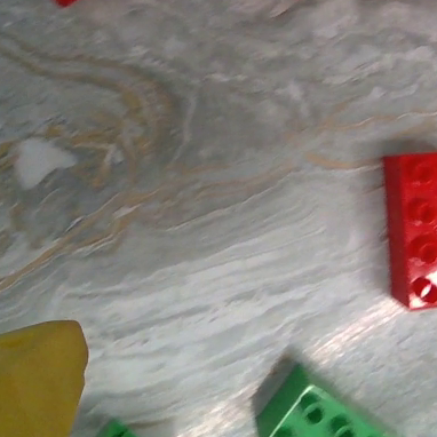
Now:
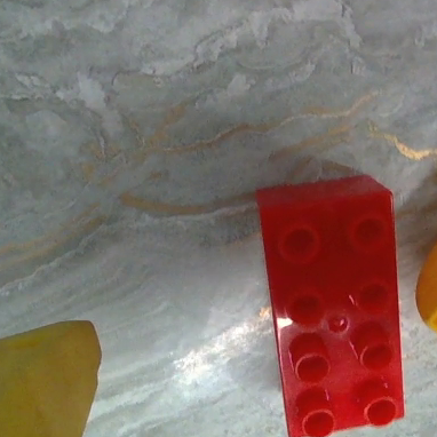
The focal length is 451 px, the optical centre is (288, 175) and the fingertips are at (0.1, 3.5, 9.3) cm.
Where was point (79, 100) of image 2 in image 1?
[288, 95]
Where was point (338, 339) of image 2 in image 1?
out of view
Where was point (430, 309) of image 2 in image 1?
out of view
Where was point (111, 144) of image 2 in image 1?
[302, 122]
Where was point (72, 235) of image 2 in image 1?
[274, 176]
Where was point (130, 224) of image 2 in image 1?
[308, 172]
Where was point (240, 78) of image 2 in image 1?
[377, 89]
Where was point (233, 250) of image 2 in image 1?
[367, 194]
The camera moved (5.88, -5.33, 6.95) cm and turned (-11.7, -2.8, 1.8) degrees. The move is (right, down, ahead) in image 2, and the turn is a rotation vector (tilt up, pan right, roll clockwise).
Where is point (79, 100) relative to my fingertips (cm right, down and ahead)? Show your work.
Same point in image 1: (288, 95)
Lens distortion: small
With the camera's turn undone = (288, 95) rotated by (11.7, 2.8, -1.8) degrees = (307, -5)
Disparity in x = 307 - 79 = 228 px
Pixels from centre = 307 - 288 = 19 px
Depth = (focal length · move right - pixels from centre · move ahead) / disparity = (451 · 5.88 - 19 · 6.95) / 228 = (2651.88 - 132.05) / 228 = 2519.83 / 228 = 11.1 cm
Right of the camera = (x - centre x) · depth / focal length = (79 - 288) · 11.1 / 451 = -5.1 cm
Down from the camera = (y - centre y) · depth / focal length = (100 - 175) · 11.1 / 451 = -1.8 cm
From the fingertips = (right, down, depth) - fingertips = (-5.1, -1.8, 11.1) - (0.1, 3.5, 9.3) = (-5.2, -5.3, 1.8) cm
Between the fingers? no
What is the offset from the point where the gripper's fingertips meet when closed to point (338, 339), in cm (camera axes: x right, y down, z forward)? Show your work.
Same point in image 1: out of view, so can't triangulate
Depth ≈ 11.1 cm
Right of the camera = (x - centre x) · depth / focal length = (338 - 288) · 11.1 / 451 = 1.2 cm
Down from the camera = (y - centre y) · depth / focal length = (339 - 175) · 11.1 / 451 = 4.0 cm
From the fingertips = (right, down, depth) - fingertips = (1.2, 4.0, 11.1) - (0.1, 3.5, 9.3) = (1.1, 0.5, 1.8) cm
Between the fingers? maybe
